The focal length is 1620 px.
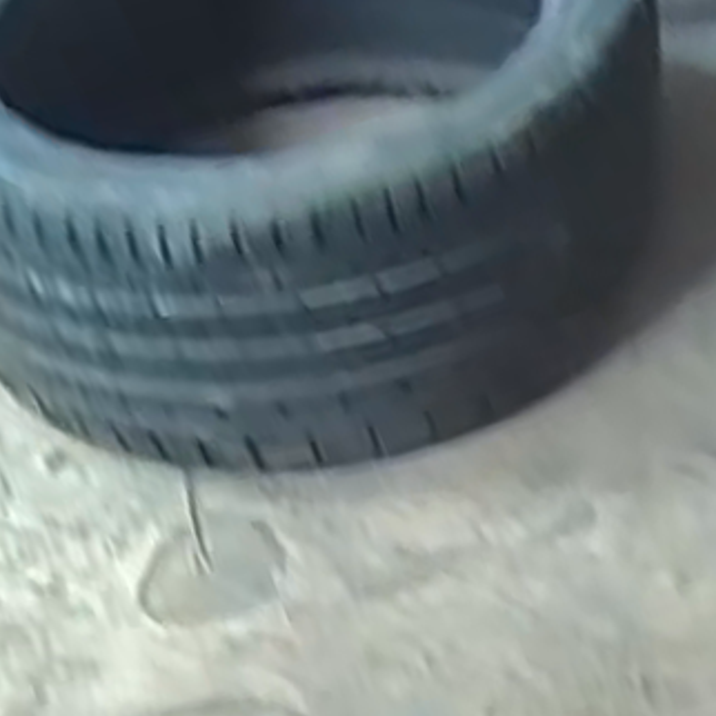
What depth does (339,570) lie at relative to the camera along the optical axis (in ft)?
3.890

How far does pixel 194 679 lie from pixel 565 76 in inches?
19.91

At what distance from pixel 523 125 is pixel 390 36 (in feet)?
1.663

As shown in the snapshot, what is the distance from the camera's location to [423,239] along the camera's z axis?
1152 millimetres

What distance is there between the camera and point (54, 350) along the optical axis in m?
1.225

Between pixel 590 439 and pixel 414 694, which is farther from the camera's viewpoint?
pixel 590 439

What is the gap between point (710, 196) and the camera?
139.9cm

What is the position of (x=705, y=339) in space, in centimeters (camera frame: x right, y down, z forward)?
(28.6, -1.6, 133.0)

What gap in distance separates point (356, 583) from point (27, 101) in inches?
26.09

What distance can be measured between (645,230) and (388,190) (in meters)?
0.295

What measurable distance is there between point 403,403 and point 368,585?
5.87 inches

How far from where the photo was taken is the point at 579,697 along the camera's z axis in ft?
3.578

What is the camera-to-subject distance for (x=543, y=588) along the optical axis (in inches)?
46.54

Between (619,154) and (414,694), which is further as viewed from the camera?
(619,154)

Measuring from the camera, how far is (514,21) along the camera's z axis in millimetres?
1670

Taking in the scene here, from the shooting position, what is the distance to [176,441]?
4.065 feet

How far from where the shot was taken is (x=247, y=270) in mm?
1132

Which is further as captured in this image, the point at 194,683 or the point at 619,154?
the point at 619,154

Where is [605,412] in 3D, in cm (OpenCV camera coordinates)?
(19.8, 4.3, 128.6)

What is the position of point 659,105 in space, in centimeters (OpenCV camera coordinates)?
(23.4, -19.5, 127.4)

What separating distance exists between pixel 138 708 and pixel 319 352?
0.286 m
